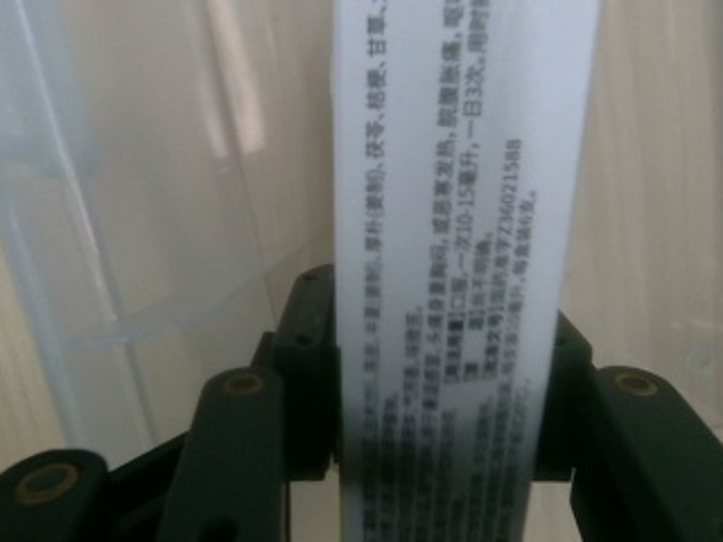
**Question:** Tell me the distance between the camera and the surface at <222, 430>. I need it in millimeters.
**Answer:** about 61 millimeters

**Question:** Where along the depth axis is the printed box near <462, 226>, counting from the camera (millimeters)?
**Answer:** about 61 millimeters

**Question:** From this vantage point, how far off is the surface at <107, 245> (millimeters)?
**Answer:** about 176 millimeters

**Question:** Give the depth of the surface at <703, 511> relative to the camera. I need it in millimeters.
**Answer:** about 49 millimeters

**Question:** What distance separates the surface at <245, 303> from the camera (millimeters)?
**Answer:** about 179 millimeters

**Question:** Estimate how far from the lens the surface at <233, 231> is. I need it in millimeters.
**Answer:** about 174 millimeters

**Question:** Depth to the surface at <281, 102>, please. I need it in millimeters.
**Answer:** about 164 millimeters

